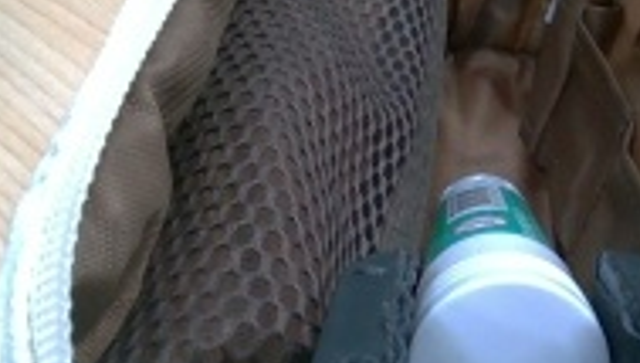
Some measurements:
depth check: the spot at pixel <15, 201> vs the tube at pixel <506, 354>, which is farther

The spot at pixel <15, 201>

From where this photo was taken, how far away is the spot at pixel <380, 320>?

8.3 centimeters

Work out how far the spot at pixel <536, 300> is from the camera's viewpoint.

8.4 centimeters

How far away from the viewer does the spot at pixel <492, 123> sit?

22.1 centimeters

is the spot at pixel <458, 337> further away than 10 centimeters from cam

No

